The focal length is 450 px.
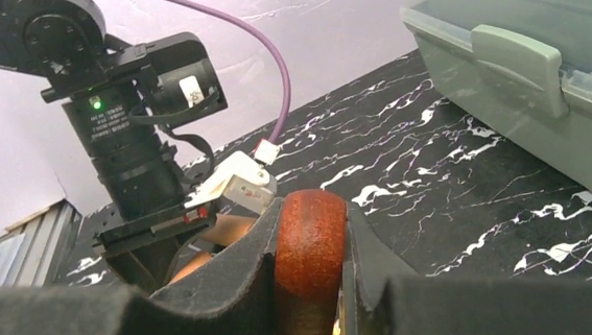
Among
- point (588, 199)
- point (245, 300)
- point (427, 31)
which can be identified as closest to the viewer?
point (245, 300)

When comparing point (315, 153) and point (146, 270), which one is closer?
point (146, 270)

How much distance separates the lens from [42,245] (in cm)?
66.4

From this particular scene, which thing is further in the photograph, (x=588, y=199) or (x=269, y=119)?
(x=269, y=119)

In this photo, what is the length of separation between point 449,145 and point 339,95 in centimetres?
22.8

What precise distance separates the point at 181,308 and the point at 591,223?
1.204ft

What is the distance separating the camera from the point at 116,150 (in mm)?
361

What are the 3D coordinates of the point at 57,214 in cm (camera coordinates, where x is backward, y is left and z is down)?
(-72.5, 36.0, 7.1)

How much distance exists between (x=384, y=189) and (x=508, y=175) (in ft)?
0.393

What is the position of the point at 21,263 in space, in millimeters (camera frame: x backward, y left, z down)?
(-643, 365, 128)

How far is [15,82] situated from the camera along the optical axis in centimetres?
63.2

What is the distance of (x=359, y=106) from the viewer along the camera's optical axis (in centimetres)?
60.3

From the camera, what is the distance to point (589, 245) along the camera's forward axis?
1.015 ft

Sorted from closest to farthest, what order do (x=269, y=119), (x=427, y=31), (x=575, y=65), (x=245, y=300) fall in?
(x=245, y=300)
(x=575, y=65)
(x=427, y=31)
(x=269, y=119)

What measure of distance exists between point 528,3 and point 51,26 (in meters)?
0.336

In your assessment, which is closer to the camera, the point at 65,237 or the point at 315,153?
the point at 315,153

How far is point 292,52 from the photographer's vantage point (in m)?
0.693

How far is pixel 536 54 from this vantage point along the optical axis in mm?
286

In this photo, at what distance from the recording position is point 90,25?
328 millimetres

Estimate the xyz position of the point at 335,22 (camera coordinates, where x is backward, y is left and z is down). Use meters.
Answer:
(-0.685, -0.062, -0.222)

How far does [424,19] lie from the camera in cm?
44.8

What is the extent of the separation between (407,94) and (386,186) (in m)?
0.176

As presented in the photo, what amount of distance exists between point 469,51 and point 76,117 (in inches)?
12.65
